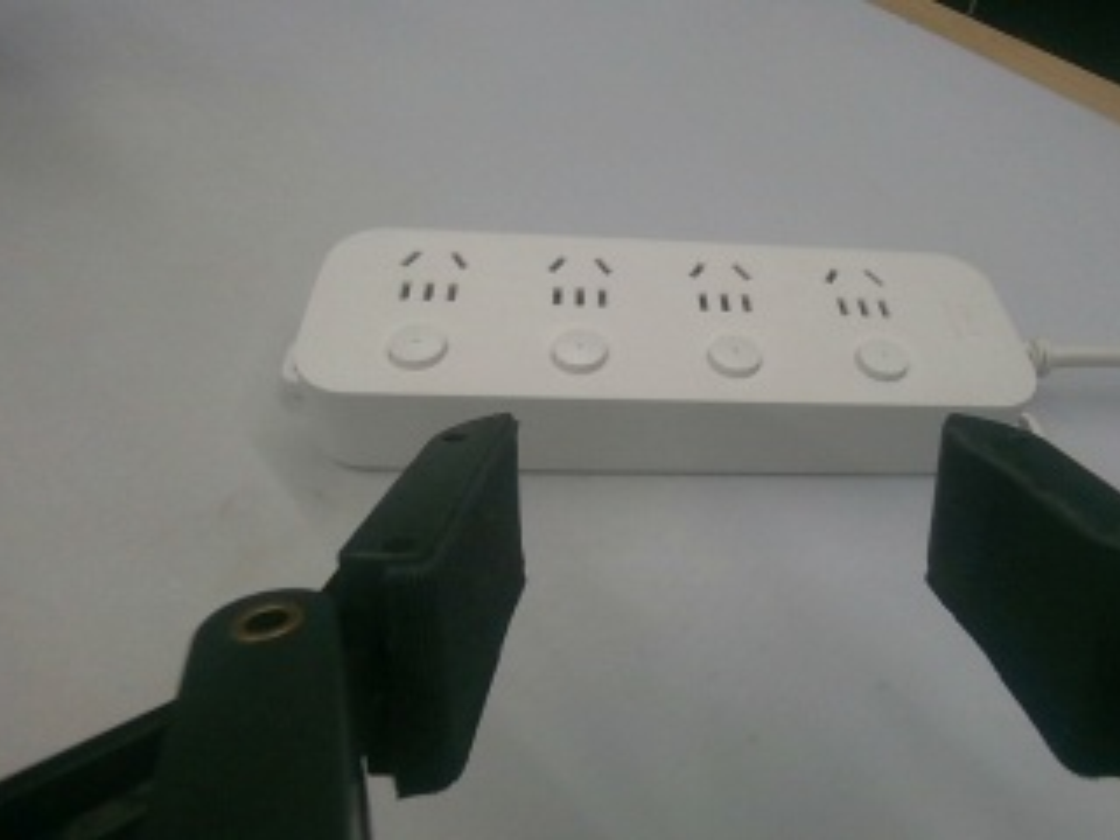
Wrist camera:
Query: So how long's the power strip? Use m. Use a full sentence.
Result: The real-world length of the power strip comes to approximately 0.199 metres.
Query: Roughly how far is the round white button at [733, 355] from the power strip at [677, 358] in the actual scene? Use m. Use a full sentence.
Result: Measured in 3D, the distance from the round white button at [733, 355] to the power strip at [677, 358] is 0.015 metres.
